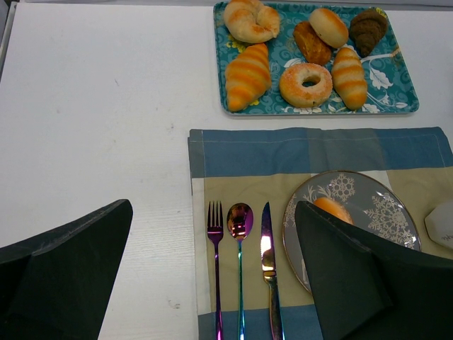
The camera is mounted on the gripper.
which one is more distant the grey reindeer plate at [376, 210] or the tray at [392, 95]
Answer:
the tray
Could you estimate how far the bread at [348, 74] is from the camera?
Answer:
about 19.3 in
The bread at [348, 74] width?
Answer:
about 2.1 in
